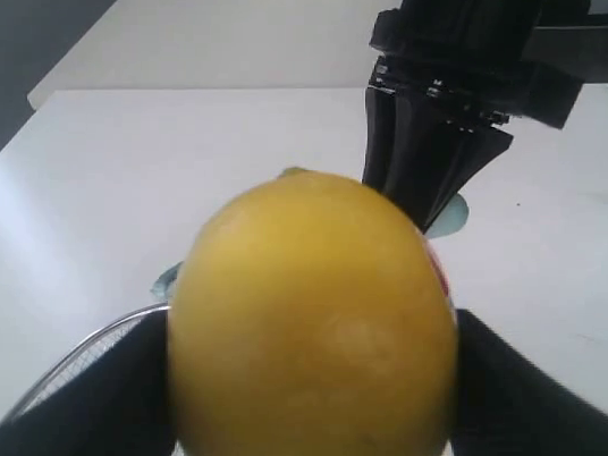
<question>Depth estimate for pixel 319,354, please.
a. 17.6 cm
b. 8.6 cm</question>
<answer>b</answer>
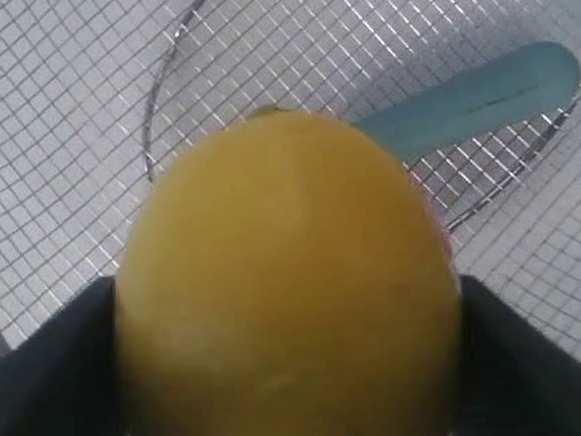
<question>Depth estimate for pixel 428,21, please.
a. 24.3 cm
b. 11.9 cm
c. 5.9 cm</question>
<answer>a</answer>
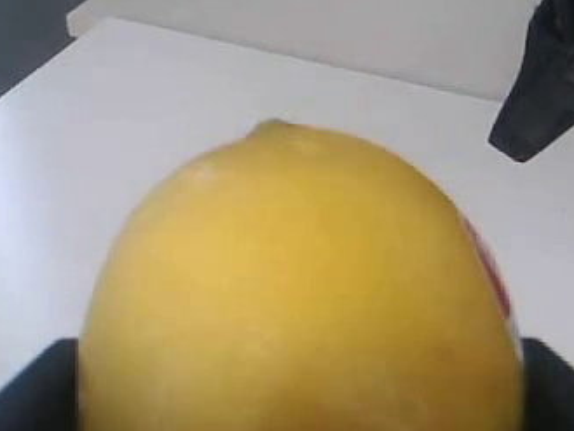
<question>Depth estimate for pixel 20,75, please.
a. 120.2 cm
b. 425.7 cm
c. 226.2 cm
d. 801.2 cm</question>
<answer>a</answer>
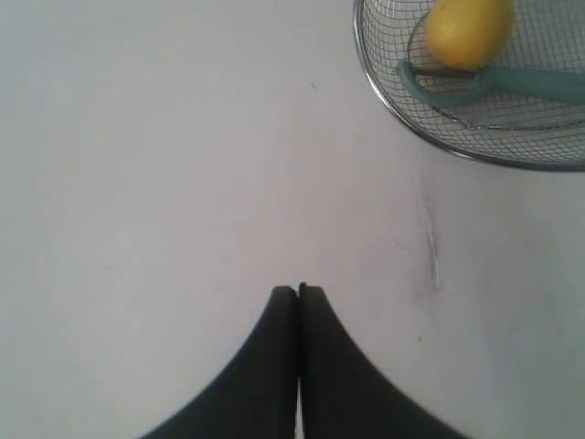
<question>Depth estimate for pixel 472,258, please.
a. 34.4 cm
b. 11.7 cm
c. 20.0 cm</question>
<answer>a</answer>
